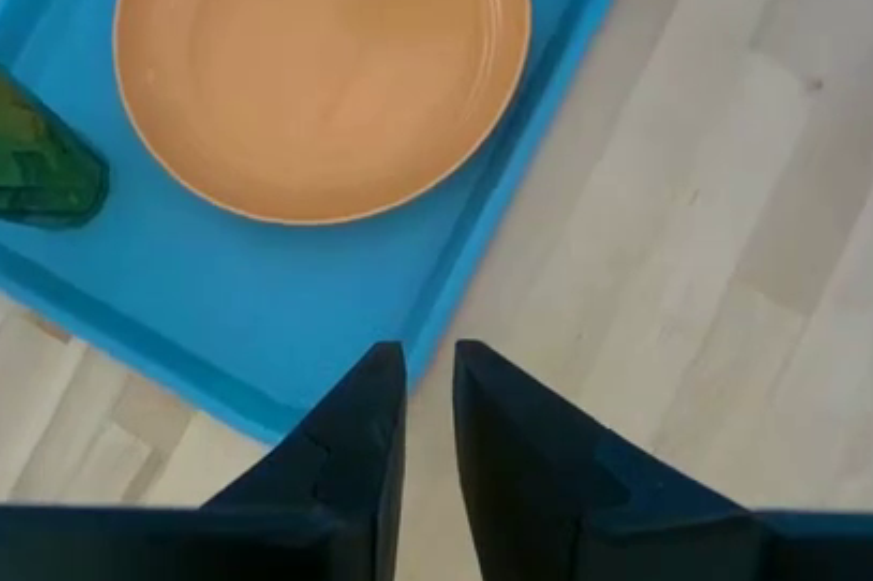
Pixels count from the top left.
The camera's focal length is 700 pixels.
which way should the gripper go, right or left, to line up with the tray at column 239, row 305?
Left
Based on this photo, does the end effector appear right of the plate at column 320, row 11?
Yes
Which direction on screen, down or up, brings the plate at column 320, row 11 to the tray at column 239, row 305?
Down
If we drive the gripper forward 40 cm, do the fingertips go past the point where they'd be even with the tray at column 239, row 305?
Yes
